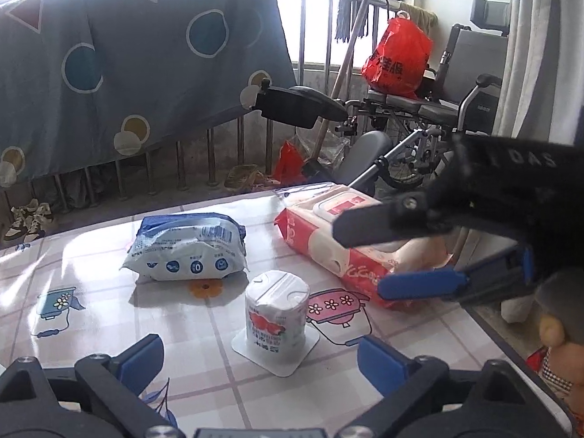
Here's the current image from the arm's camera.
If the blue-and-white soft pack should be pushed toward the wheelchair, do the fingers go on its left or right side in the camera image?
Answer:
Left.
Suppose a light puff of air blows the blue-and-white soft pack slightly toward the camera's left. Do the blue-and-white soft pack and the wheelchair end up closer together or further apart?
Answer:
Further apart.
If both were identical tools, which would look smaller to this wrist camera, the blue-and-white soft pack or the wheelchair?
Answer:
The wheelchair.
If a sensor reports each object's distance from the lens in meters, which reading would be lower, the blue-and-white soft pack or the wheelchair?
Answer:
The blue-and-white soft pack.
